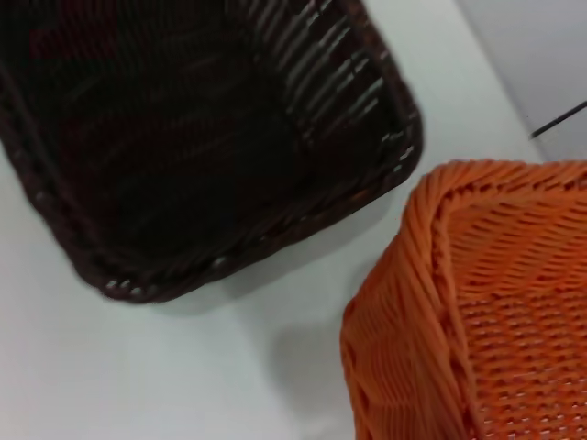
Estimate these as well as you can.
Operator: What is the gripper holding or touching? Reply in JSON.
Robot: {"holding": null, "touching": null}
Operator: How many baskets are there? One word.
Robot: Two
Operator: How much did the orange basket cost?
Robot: I can't tell its price from the photo.
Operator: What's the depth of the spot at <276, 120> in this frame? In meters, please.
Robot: 0.392
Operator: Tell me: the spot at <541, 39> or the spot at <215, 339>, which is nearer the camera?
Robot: spot at <215, 339>
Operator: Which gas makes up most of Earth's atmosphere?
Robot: Nitrogen
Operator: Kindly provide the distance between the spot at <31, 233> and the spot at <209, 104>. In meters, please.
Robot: 0.139
